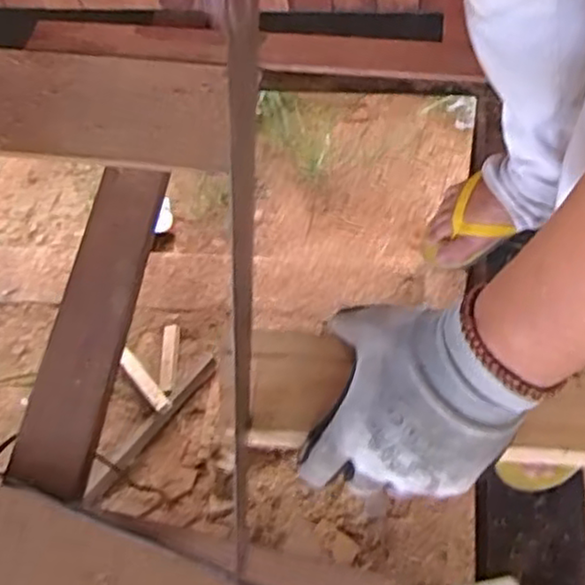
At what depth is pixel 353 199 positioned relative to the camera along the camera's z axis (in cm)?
192.2

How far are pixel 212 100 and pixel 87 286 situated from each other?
0.313 metres

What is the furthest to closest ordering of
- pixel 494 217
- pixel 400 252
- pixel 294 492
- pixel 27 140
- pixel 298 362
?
pixel 400 252
pixel 294 492
pixel 27 140
pixel 494 217
pixel 298 362

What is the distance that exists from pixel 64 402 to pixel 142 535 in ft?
0.601

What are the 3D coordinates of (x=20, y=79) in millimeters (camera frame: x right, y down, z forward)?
(-401, -324, 1064)

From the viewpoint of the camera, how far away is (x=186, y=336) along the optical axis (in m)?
1.789

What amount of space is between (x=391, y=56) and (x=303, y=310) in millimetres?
895

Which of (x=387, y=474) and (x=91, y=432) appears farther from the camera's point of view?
(x=91, y=432)

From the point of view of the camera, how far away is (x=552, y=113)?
2.145 feet

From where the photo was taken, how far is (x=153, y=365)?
5.789 ft

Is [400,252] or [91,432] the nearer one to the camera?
[91,432]

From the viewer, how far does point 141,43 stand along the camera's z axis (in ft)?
3.508

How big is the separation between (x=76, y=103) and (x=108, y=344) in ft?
1.284

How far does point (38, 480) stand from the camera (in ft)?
2.683

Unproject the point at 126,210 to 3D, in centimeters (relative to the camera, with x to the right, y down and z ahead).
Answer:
(-21.2, -11.2, 93.5)

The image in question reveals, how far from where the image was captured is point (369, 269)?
1.818m

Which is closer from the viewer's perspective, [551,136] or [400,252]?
[551,136]

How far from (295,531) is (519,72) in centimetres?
120.0

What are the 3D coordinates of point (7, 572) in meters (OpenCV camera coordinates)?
(-0.277, 0.271, 0.770)

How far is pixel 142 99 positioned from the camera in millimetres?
1017

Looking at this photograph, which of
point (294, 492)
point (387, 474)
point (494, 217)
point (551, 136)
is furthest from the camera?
point (294, 492)

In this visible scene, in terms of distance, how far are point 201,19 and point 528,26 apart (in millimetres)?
644

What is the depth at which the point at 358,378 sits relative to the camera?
39.5 centimetres
